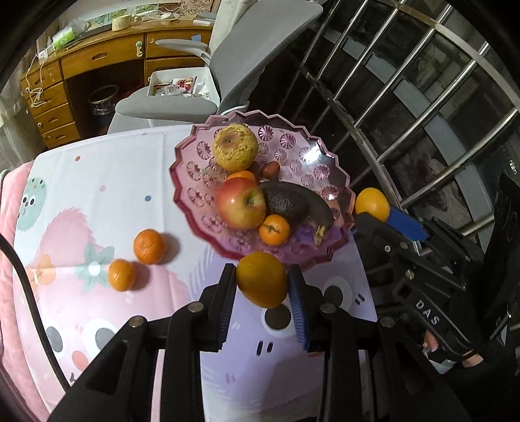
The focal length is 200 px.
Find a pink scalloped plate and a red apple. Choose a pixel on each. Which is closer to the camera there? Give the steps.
Pink scalloped plate: at (305, 161), depth ≈ 35.3 cm
Red apple: at (240, 203), depth ≈ 23.2 cm
Compare the depths: 23.2 < 35.3
Closer: red apple
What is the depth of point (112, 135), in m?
0.298
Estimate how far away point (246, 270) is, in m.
0.113
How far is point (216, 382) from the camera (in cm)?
19.8
